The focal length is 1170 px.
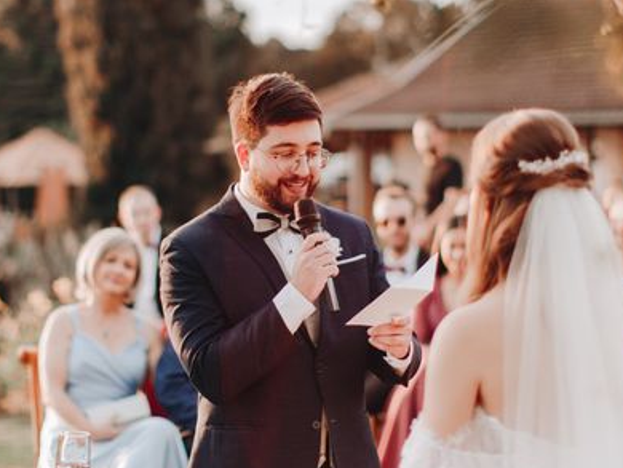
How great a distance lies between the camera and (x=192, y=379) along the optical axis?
3439 millimetres

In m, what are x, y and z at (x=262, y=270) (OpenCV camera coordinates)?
(-0.15, 0.11, 3.55)

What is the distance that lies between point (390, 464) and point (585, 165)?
11.8ft

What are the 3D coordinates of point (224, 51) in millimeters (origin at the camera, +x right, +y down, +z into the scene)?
(-3029, -6340, 40675)

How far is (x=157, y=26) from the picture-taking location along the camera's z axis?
76.3 ft

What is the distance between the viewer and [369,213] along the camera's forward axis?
70.1 feet

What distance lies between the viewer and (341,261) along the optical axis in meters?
3.65

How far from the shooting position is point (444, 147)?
363 inches

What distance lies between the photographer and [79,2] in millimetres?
23235

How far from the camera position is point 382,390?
17.9ft

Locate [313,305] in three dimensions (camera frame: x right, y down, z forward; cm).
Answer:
(1, 20, 331)

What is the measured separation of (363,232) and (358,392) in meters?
0.54

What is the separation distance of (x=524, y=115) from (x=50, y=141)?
24887 millimetres

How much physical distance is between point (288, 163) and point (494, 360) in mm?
1152

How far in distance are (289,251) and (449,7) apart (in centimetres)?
95

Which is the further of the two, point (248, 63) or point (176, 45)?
point (248, 63)

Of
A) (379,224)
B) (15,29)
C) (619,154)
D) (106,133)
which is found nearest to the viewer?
(379,224)

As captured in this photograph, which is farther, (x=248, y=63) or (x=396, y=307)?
(x=248, y=63)

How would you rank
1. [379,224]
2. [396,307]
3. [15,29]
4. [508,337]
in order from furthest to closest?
1. [15,29]
2. [379,224]
3. [396,307]
4. [508,337]

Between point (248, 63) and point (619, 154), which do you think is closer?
point (619, 154)

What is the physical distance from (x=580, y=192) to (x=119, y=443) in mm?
3917

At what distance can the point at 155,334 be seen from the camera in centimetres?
654

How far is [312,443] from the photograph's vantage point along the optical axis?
346 cm
